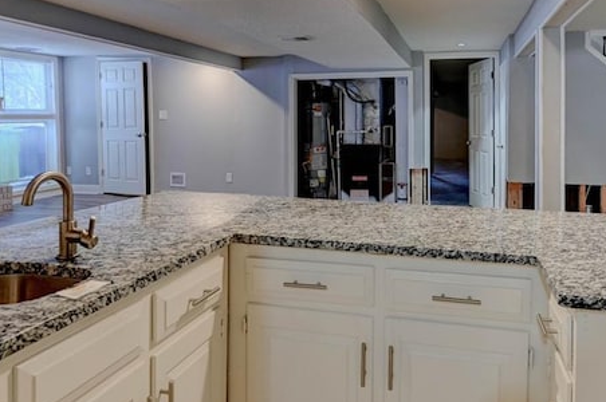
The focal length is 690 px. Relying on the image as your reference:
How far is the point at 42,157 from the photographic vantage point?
1069cm

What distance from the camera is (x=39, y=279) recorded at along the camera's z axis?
5.79ft

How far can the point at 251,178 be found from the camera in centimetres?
1007

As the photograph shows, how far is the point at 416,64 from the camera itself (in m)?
9.34

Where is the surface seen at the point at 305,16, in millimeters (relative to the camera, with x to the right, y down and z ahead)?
(10, -1239, 4701)

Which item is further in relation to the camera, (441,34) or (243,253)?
(441,34)

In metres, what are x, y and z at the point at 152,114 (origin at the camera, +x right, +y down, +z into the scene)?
(-2.30, -1.32, 10.43)

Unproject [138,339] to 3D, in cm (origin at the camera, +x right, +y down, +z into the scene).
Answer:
(-40, 34, 163)

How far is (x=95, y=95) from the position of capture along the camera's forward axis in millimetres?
10739

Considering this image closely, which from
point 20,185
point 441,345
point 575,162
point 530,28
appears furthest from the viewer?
point 20,185

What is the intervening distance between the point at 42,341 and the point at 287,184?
8759 millimetres

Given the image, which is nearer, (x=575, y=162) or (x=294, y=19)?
(x=294, y=19)

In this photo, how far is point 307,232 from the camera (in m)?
2.28

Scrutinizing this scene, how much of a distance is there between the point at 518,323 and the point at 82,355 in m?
1.24

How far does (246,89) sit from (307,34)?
4.56 m

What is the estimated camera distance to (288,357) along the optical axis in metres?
2.20

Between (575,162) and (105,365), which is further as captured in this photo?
(575,162)

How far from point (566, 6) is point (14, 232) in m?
3.49

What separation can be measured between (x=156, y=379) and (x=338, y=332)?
2.13 ft

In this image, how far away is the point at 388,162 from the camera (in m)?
10.6

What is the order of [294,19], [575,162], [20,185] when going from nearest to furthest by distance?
[294,19]
[575,162]
[20,185]

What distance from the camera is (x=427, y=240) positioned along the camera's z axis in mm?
2179

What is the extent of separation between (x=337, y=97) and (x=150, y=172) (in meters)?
3.13
